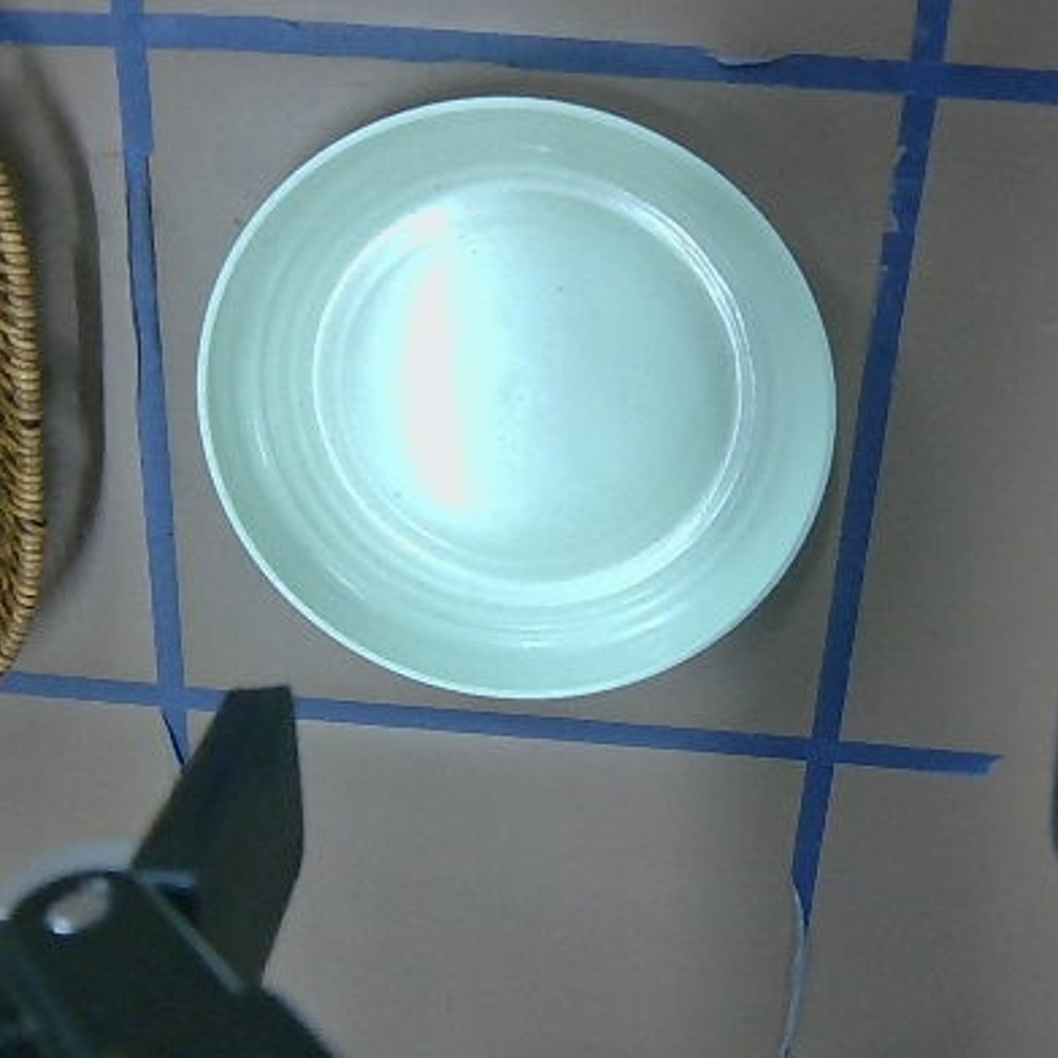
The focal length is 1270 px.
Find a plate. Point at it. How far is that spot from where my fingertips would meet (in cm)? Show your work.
Where the fingertips would meet: at (674, 711), depth ≈ 15.9 cm
Plate: at (518, 366), depth ≈ 40.5 cm
Forward = object depth - fingertip depth = 40.5 - 15.9 = 24.6 cm
Right of the fingertips ≈ -3.2 cm
Down from the fingertips ≈ -5.1 cm
Straight-line distance = √(forward² + right² + down²) = √(24.6² + (-3.2)² + (-5.1)²) = 25.3 cm
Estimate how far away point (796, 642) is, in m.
0.441
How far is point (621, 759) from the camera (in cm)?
46.2
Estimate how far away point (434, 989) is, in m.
0.507
